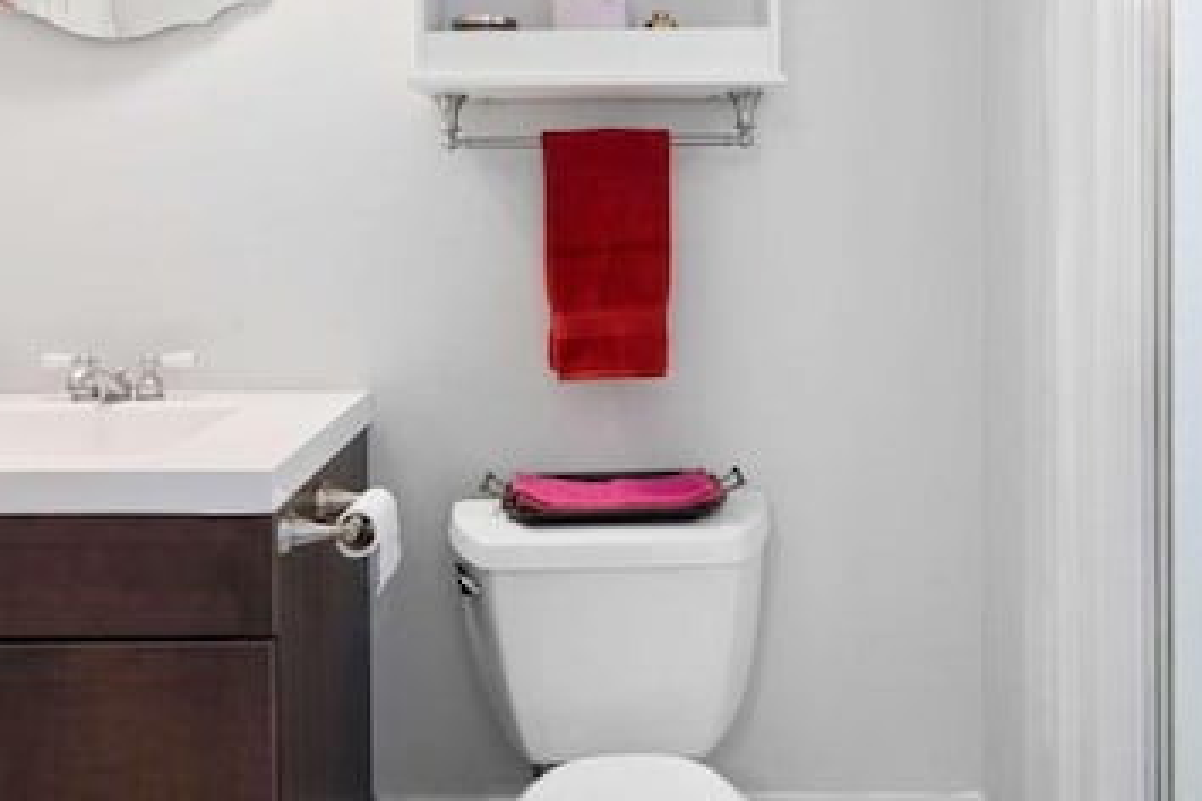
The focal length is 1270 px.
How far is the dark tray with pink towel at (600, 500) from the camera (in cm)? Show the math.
Endpoints: (486, 488), (746, 483)
Physical span ≈ 37.8 cm
Span in pixels = √((746 − 486)² + (488 − 483)²) = 260 px
Distance from the camera = focal length × physical span / span in pixels = 1270 × 37.8 / 260 = 184.6 cm
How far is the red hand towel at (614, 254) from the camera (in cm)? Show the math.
Endpoints: (606, 128), (606, 381)
Physical span ≈ 38.2 cm
Span in pixels = 381 − 128 = 253 px
Distance from the camera = focal length × physical span / span in pixels = 1270 × 38.2 / 253 = 191.8 cm
